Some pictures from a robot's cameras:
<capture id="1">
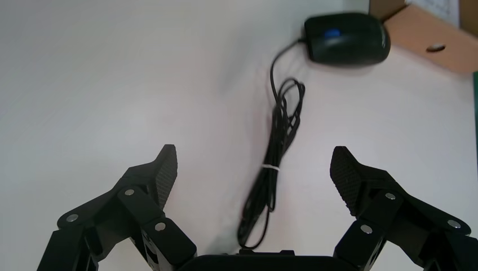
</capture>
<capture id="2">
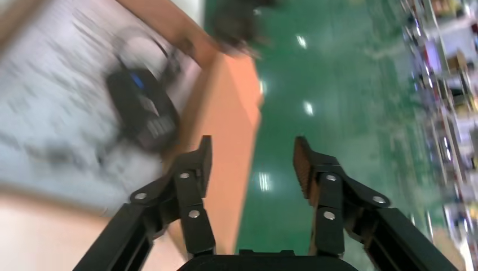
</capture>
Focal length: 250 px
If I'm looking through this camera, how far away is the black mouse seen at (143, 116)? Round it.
~26 centimeters
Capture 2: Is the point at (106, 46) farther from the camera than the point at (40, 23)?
yep
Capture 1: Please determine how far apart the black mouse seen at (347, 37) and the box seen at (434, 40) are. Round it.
~13 centimeters
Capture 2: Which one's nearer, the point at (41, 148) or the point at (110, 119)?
the point at (41, 148)
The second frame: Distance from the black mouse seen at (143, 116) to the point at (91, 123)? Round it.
~5 centimeters
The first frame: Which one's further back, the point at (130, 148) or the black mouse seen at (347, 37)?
the black mouse seen at (347, 37)
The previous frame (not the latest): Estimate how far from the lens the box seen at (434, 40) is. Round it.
~31 centimeters
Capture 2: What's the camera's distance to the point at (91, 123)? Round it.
~24 centimeters
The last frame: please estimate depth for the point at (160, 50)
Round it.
~31 centimeters
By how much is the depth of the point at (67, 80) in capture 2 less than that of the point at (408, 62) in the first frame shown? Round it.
10 centimeters
